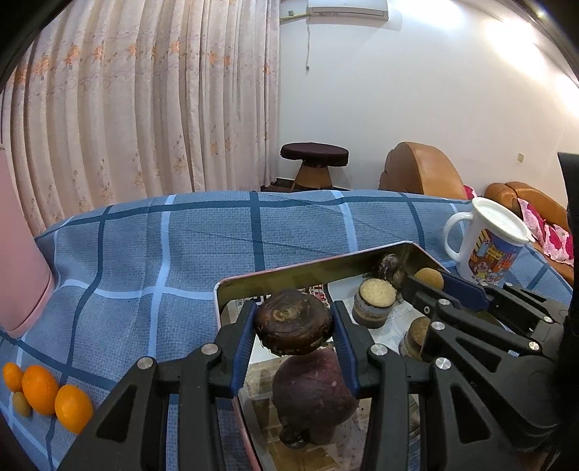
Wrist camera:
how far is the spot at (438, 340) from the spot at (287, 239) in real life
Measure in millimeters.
185 mm
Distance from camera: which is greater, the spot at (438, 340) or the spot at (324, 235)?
the spot at (324, 235)
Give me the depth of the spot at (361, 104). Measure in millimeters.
1829 mm
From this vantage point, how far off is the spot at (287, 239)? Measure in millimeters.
239 mm
